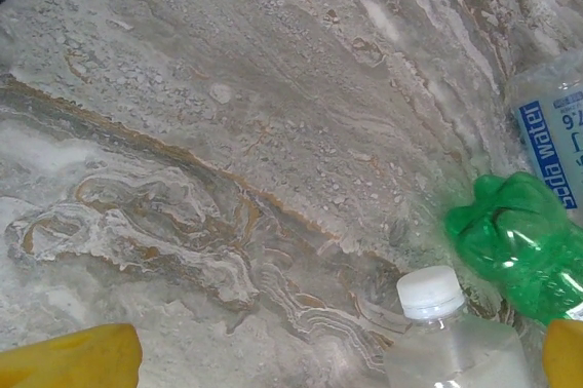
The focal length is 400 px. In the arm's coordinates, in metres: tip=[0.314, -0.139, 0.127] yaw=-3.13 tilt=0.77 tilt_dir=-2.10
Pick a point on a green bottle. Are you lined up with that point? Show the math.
Green bottle: at (534, 249)
Spot straight below the gripper: (235, 307)
Gap right in the picture ≈ 0.135 m
Gap up in the picture ≈ 0.026 m
Picture right, in the arm's axes = (cos(yaw), sin(yaw)) = (cos(-3.13), sin(-3.13)) = (-1.000, -0.012)
Picture up, in the arm's axes = (-sin(yaw), cos(yaw)) = (0.012, -1.000)
Move = gap right × picture right + gap up × picture up = 0.135 × (-1.000, -0.012) + 0.026 × (0.012, -1.000) = (-0.135, -0.028) m
Goal = tip + move = (0.314, -0.139) + (-0.135, -0.028) = (0.179, -0.167) m
Distance to move = √((-0.135)² + (-0.028)²) = 0.138 m
Lined up (within 0.02 m)? 0.138 ≥ 0.02, so no
